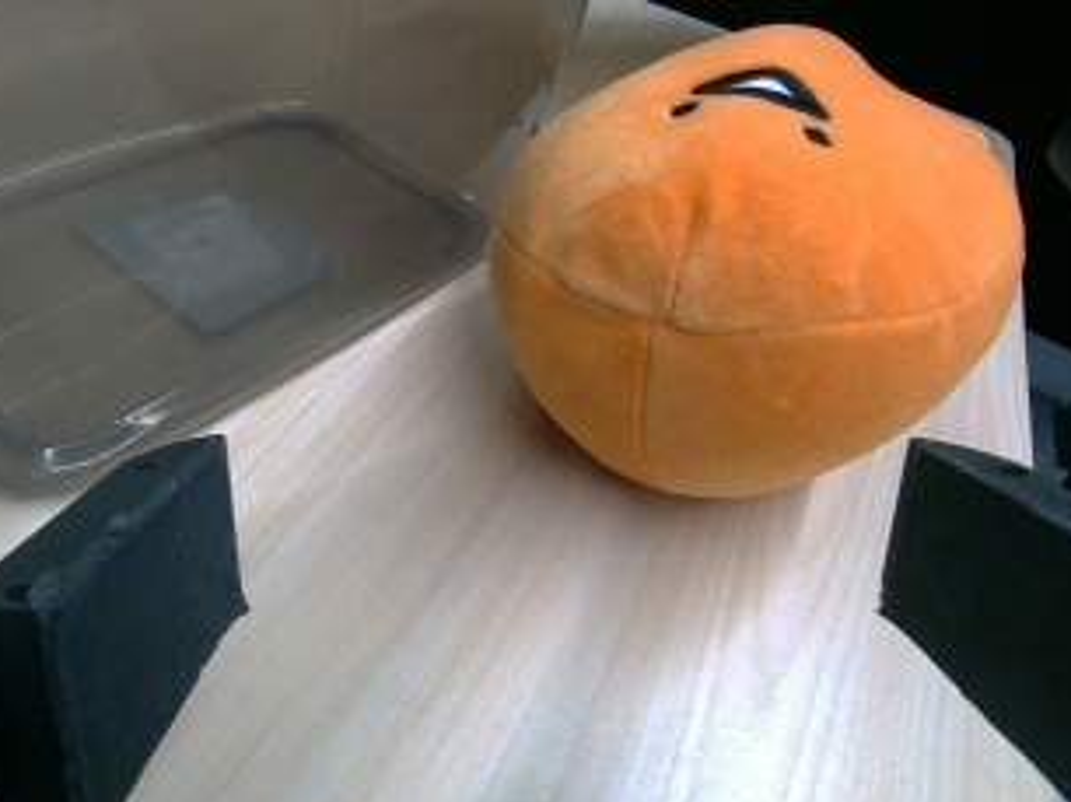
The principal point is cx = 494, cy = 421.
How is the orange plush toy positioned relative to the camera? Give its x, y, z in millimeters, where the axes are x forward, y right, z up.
(139, 48, 29)

